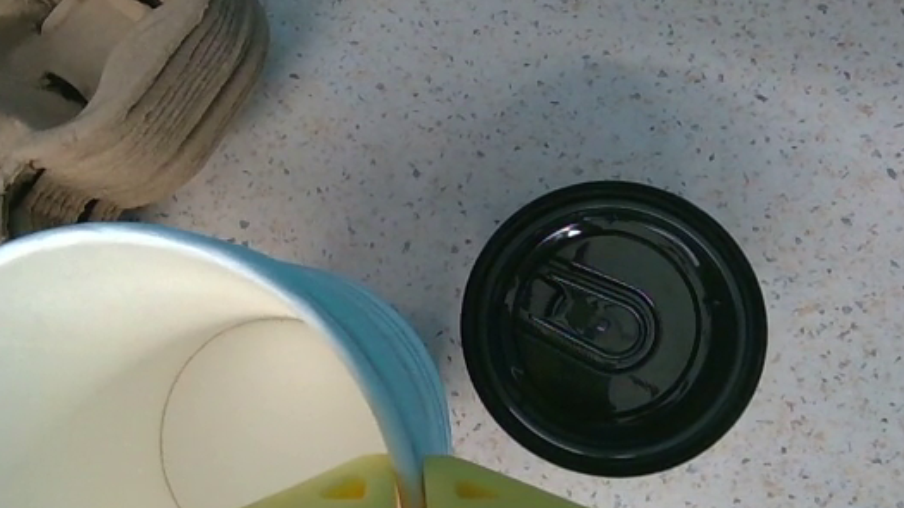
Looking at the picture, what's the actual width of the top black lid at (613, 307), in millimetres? 89 mm
